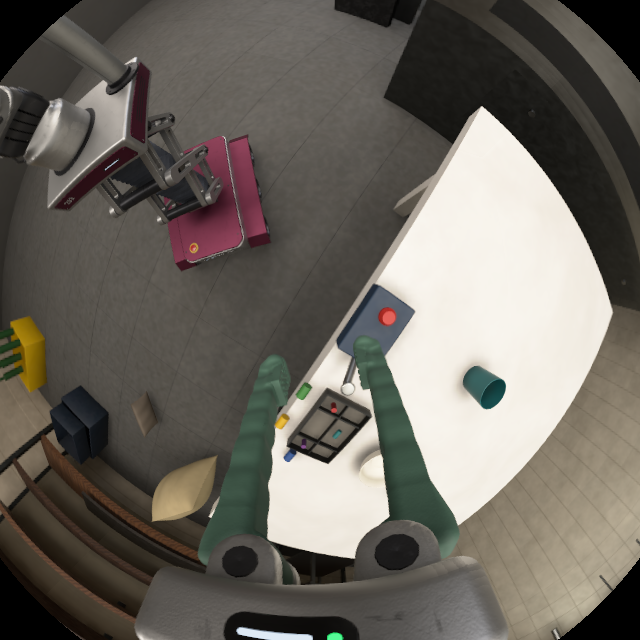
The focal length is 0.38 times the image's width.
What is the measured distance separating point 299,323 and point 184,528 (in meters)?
2.857

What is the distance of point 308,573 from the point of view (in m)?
1.625

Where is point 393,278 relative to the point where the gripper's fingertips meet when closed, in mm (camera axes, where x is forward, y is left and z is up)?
(291, -147, 114)

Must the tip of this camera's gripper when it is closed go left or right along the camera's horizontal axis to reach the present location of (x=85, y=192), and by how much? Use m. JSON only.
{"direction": "left", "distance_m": 0.524}

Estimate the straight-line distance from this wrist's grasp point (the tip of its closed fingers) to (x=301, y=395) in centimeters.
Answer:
35.1

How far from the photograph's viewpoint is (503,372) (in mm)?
517

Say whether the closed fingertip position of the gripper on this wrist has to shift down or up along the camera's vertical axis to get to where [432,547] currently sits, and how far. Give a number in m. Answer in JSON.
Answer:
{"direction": "down", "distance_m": 0.016}

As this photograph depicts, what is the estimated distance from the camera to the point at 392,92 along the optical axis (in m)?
0.945

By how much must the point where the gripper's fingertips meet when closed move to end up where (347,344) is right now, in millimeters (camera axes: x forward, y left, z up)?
(268, -50, -15)

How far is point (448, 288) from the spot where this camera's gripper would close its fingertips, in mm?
418

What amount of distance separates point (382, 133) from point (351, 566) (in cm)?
487.4

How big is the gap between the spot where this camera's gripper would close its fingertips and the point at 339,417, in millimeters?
385

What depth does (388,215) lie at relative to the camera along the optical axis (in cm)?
122.2

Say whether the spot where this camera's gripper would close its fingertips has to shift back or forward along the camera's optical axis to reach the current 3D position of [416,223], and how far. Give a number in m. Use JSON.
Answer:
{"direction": "forward", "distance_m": 0.266}

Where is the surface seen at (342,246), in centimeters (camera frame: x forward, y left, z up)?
(126.2, -12.2, 39.9)

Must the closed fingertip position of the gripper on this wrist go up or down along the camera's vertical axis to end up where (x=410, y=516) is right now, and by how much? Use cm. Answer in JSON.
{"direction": "down", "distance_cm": 1.6}

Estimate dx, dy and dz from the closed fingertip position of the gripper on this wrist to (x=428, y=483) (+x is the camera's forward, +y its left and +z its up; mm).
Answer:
(-122, -28, -13)

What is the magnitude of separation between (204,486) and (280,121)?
91.13 inches

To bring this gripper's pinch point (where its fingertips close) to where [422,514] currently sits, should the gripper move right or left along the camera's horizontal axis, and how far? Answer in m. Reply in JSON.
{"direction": "right", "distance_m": 0.024}

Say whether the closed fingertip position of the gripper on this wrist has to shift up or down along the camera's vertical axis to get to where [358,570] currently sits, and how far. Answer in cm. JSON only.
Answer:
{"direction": "down", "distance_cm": 2.0}
